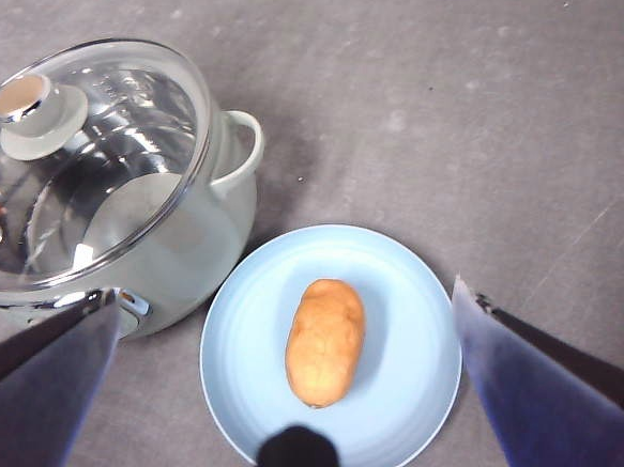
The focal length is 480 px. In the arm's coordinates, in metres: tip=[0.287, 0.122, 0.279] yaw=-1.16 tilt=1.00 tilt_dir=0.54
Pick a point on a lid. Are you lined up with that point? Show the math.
Lid: at (49, 167)
Where the gripper would land, going straight down: (356, 456)
Error right in the image ≈ -0.268 m
Error up in the image ≈ 0.240 m
Image right, in the arm's axes = (cos(yaw), sin(yaw)) = (cos(-1.16), sin(-1.16)) = (0.399, -0.917)
Image up, in the arm's axes = (-sin(yaw), cos(yaw)) = (0.917, 0.399)
Move = error right × image right + error up × image up = -0.268 × (0.399, -0.917) + 0.240 × (0.917, 0.399) = (0.113, 0.342) m
New position = tip + move = (0.287, 0.122) + (0.113, 0.342) = (0.400, 0.464) m
Length of the move = √(0.113² + 0.342²) = 0.360 m
Lined up (within 0.02 m)? 0.360 ≥ 0.02, so no
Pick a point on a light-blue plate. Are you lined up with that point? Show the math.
Light-blue plate: at (394, 408)
Where the gripper would land, going straight down: (356, 456)
Error right in the image ≈ 0.030 m
Error up in the image ≈ 0.031 m
Image right, in the arm's axes = (cos(yaw), sin(yaw)) = (cos(-1.16), sin(-1.16)) = (0.399, -0.917)
Image up, in the arm's axes = (-sin(yaw), cos(yaw)) = (0.917, 0.399)
Move = error right × image right + error up × image up = 0.030 × (0.399, -0.917) + 0.031 × (0.917, 0.399) = (0.040, -0.015) m
New position = tip + move = (0.287, 0.122) + (0.040, -0.015) = (0.327, 0.107) m
Length of the move = √(0.040² + (-0.015)²) = 0.043 m
Lined up (within 0.02 m)? 0.043 ≥ 0.02, so no
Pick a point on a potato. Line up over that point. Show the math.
Potato: at (328, 330)
Where the gripper would land, going straight down: (356, 456)
Error right in the image ≈ -0.011 m
Error up in the image ≈ 0.070 m
Image right, in the arm's axes = (cos(yaw), sin(yaw)) = (cos(-1.16), sin(-1.16)) = (0.399, -0.917)
Image up, in the arm's axes = (-sin(yaw), cos(yaw)) = (0.917, 0.399)
Move = error right × image right + error up × image up = -0.011 × (0.399, -0.917) + 0.070 × (0.917, 0.399) = (0.060, 0.038) m
New position = tip + move = (0.287, 0.122) + (0.060, 0.038) = (0.347, 0.160) m
Length of the move = √(0.060² + 0.038²) = 0.071 m
Lined up already (within 0.02 m)? 0.071 ≥ 0.02, so no
